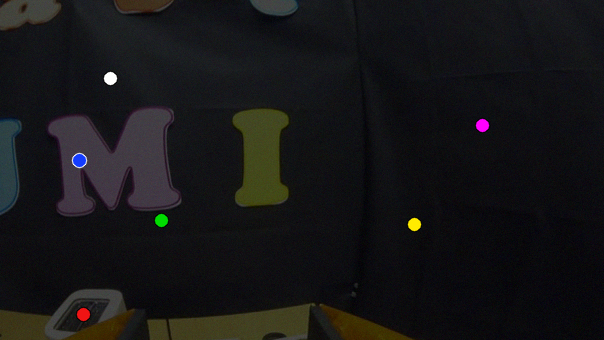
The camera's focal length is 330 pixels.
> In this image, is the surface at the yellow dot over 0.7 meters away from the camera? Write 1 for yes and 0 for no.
1
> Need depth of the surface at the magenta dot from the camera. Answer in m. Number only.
0.724
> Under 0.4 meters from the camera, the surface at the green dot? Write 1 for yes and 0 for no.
0
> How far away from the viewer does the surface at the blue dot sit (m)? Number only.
0.701
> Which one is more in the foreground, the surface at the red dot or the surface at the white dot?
surface at the red dot
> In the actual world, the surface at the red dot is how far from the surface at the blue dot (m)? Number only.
0.466
